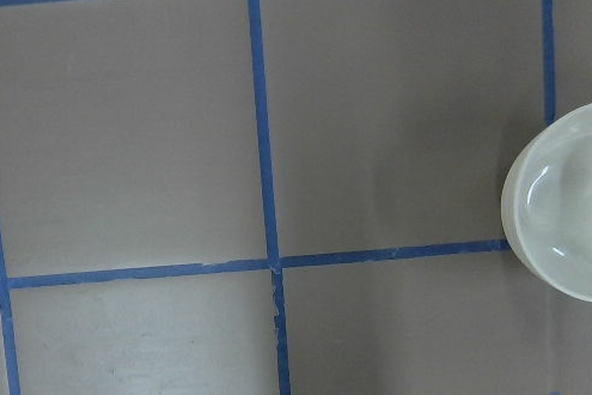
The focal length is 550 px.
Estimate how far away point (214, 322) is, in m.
0.486
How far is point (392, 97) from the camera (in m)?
0.466
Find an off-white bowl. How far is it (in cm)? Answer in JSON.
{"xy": [557, 201], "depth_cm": 47.1}
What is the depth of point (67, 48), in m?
0.463
